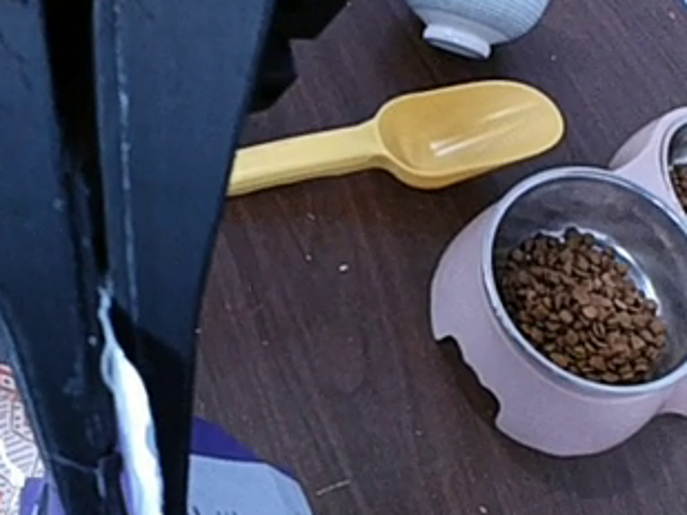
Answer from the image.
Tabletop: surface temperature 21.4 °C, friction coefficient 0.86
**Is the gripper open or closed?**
Closed or nearly closed

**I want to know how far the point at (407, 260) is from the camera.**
Around 18.0 in.

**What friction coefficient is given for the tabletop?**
The tabletop's friction coefficient is given as 0.86.

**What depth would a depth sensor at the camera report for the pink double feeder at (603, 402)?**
Around 14.8 in.

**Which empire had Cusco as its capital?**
Cusco was the capital of the Inca Empire.

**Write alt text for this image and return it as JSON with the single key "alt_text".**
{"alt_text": "Yellow scoop beside a pink pet feeder with kibble on a dark wooden surface, with a dark gripper at the left"}

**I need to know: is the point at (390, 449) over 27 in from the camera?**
No.

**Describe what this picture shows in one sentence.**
A dark gripper reaches over a dark brown wooden surface with a yellow scoop, a pale pink pet feeder holding brown kibble, and part of a ceramic bowl or cup at the top.

